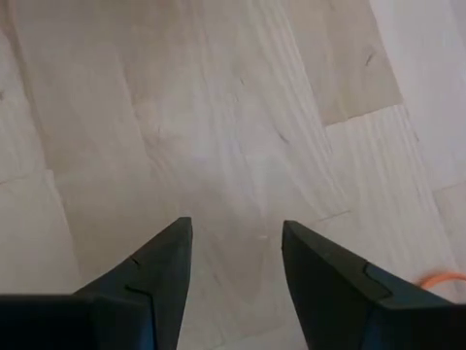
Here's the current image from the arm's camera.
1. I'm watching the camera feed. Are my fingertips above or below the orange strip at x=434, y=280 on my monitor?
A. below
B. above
B. above
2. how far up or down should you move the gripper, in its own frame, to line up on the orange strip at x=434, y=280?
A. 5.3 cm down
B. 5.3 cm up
A. 5.3 cm down
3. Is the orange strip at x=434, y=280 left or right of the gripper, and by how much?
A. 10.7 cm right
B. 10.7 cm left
A. 10.7 cm right
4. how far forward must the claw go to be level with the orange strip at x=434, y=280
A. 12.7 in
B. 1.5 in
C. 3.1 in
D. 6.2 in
B. 1.5 in
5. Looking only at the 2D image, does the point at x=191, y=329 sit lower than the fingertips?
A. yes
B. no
A. yes
